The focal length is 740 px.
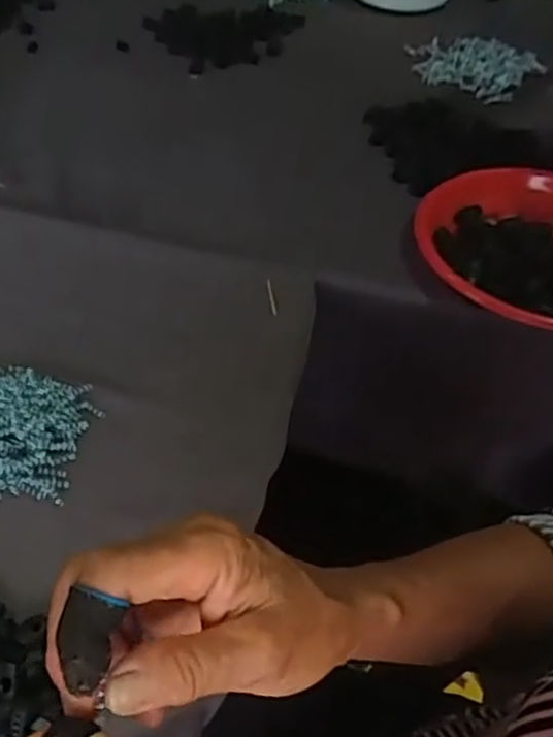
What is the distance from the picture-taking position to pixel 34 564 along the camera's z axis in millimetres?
437

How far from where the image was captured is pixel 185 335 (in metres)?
0.60

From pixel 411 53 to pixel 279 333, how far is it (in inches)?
21.82

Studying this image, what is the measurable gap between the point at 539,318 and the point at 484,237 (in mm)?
123

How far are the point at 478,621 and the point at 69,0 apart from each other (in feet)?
3.51

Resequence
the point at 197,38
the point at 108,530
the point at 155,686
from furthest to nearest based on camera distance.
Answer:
the point at 197,38 → the point at 108,530 → the point at 155,686

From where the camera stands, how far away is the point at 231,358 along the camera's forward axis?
0.59m

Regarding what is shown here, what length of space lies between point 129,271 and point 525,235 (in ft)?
1.24

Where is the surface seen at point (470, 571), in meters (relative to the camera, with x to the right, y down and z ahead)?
(0.088, 0.096, 0.353)

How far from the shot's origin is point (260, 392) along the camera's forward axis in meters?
0.58

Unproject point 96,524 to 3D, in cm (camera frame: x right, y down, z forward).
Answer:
(-12.0, 10.5, 47.1)

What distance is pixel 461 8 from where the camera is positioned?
3.611 feet

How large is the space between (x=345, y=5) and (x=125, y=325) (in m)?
0.75

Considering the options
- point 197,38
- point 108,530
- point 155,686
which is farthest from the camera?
point 197,38

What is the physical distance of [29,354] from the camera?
1.871 ft

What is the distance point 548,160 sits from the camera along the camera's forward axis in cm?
89.2

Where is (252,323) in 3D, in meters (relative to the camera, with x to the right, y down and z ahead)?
(-0.024, -0.034, 0.627)

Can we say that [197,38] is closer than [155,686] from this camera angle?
No

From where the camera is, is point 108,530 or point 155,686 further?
point 108,530

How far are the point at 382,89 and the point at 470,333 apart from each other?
1.279 feet

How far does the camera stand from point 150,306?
62.3cm

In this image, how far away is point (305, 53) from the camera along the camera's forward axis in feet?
3.20
